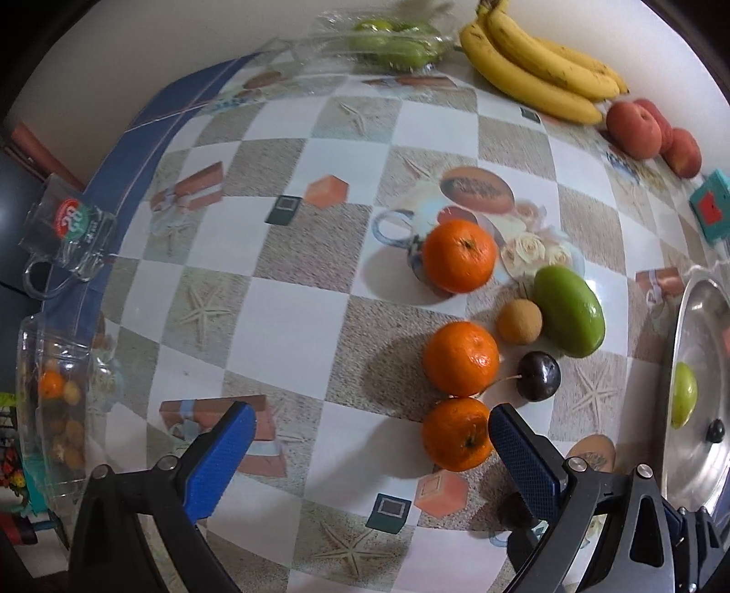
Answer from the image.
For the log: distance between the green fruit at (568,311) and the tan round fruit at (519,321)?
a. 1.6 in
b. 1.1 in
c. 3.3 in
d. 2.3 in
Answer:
b
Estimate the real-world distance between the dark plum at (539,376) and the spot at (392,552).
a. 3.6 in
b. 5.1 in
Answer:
b
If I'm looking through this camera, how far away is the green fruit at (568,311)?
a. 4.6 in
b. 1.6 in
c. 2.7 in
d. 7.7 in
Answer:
a
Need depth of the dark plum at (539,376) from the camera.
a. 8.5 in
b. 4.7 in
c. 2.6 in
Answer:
b
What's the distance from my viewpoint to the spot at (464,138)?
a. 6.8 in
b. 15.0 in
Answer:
a
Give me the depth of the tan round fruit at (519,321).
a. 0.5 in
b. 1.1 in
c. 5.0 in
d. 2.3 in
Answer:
c
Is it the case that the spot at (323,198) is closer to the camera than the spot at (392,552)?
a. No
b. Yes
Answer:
a
